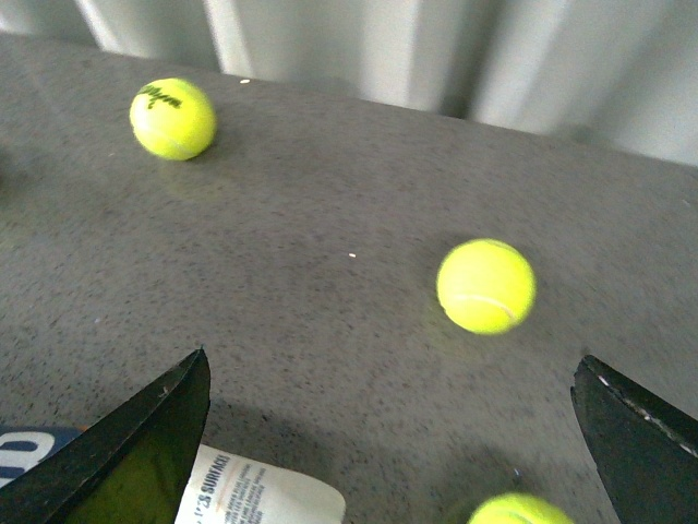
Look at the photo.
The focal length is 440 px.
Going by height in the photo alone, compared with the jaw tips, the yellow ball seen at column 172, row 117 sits higher.
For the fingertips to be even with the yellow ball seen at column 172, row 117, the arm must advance 29.8cm.
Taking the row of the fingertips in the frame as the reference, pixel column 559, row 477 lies below it.
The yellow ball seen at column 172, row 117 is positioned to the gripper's left.
